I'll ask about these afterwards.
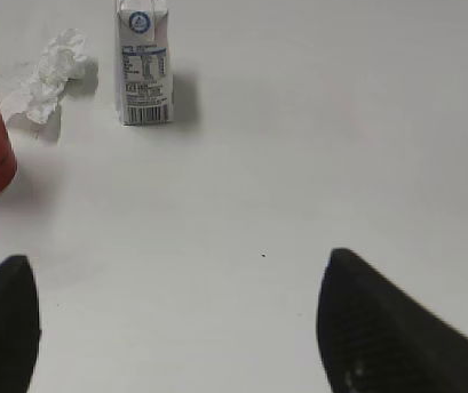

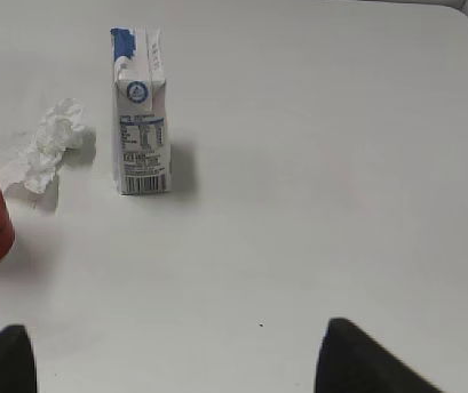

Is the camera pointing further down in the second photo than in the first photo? No
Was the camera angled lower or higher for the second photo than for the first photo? Higher
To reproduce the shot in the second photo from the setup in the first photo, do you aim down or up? Up
